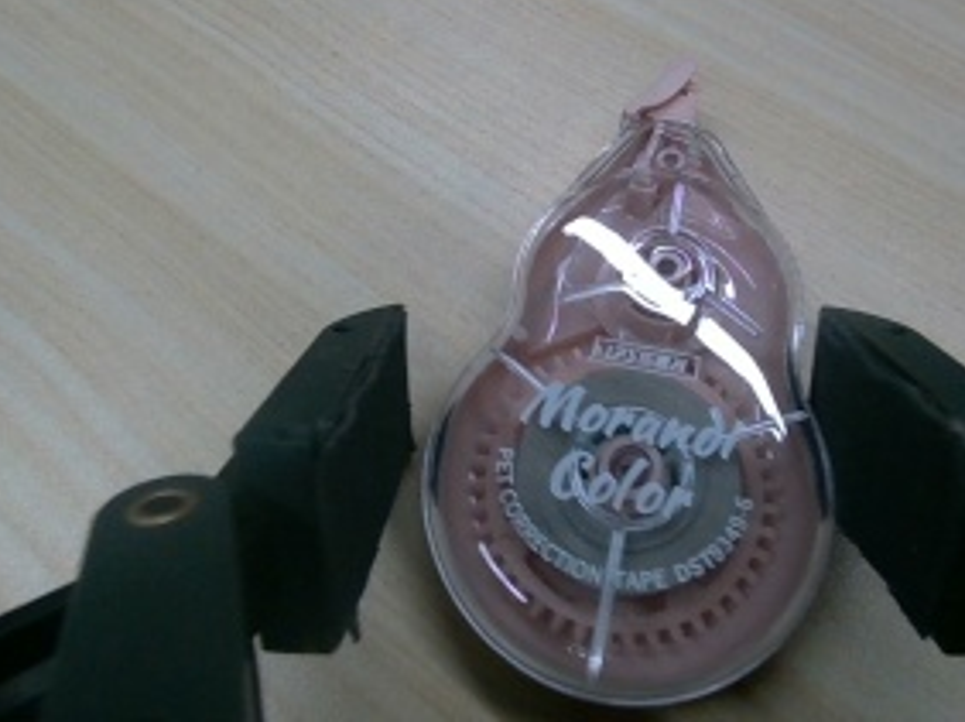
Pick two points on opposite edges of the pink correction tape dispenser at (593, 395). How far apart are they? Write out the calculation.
Physical size ~ 4.2 cm
Opposite edges: (445, 418), (800, 364)
Size in pixels = sqrt((800 - 445)**2 + (418 - 364)**2) = 359 px
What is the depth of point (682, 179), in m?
0.095
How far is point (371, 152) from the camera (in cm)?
13.0
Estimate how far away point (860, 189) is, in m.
0.126
